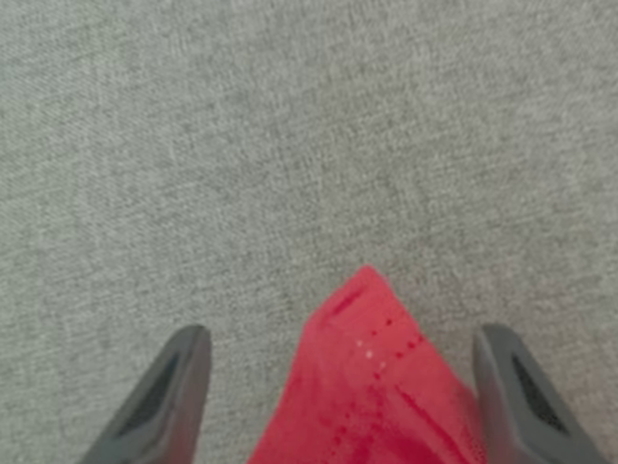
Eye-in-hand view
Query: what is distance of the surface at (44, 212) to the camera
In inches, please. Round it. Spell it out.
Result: five inches
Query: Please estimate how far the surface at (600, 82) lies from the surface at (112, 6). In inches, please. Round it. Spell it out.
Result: four inches
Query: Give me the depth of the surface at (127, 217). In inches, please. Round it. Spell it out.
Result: five inches
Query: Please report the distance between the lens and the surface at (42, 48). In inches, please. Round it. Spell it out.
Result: six inches
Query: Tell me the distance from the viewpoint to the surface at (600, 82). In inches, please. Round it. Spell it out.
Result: five inches
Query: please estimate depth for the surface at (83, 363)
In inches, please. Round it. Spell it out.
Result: five inches
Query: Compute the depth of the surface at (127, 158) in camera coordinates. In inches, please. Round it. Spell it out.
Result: five inches
